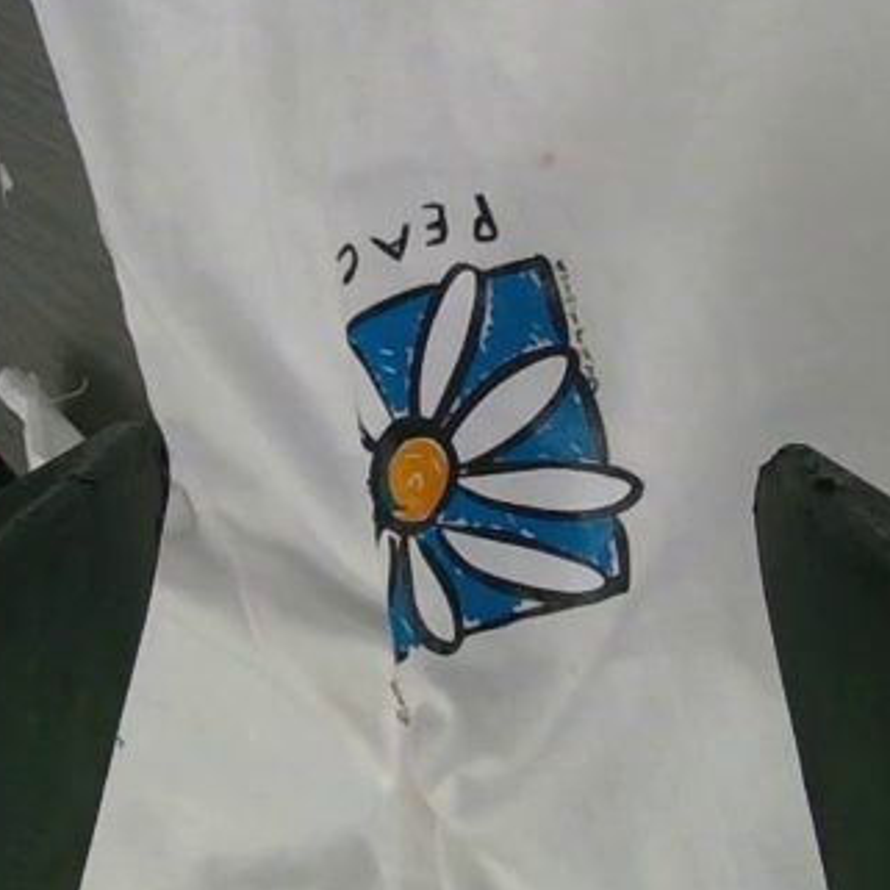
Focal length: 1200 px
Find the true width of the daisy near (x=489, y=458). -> 5 cm
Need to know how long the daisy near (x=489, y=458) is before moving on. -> 7 cm
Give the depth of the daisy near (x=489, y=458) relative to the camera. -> 24 cm
